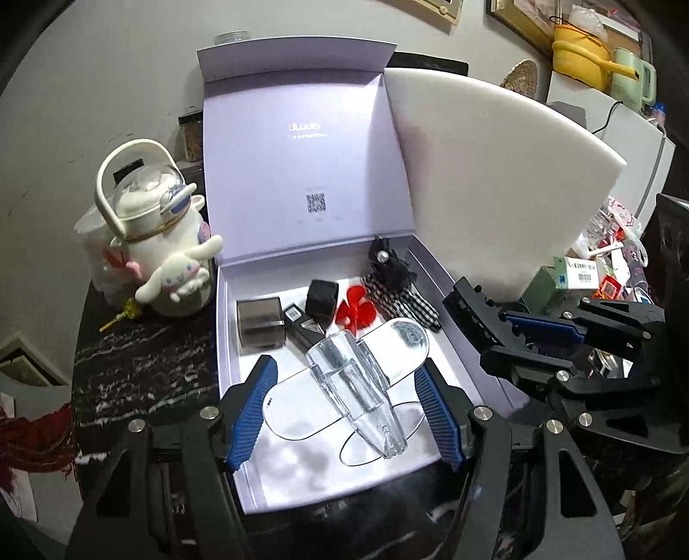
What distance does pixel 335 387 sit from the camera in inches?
3.86

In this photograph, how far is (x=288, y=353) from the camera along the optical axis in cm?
24.7

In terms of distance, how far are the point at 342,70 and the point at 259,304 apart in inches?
11.73

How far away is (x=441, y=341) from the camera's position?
0.26m

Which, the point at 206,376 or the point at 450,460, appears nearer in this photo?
the point at 450,460

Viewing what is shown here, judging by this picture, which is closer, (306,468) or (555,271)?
(306,468)

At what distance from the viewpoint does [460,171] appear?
23.4 cm

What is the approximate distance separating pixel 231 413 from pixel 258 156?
0.814ft

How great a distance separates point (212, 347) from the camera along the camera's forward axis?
0.25 metres

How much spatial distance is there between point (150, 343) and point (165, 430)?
9.50 inches

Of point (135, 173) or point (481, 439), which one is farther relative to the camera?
point (135, 173)

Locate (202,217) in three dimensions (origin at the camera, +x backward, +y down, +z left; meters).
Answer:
(-0.241, -0.077, 0.147)

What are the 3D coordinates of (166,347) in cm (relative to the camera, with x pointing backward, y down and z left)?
(-24.0, 6.2, 19.4)

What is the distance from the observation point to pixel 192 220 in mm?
217

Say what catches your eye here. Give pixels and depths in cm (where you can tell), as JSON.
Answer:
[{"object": "open lilac box", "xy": [225, 326], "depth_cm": 21.7}, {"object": "black cube", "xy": [322, 299], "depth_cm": 24.5}, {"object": "clear plastic hair clip", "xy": [354, 387]}, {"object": "red clip", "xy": [356, 312], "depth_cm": 25.4}, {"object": "checked bow", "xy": [398, 284], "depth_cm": 26.3}, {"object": "metallic cube", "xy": [261, 324], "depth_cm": 22.9}]

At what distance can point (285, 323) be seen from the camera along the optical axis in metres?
0.25

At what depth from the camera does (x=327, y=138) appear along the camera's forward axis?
254 millimetres

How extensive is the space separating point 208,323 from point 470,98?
356mm
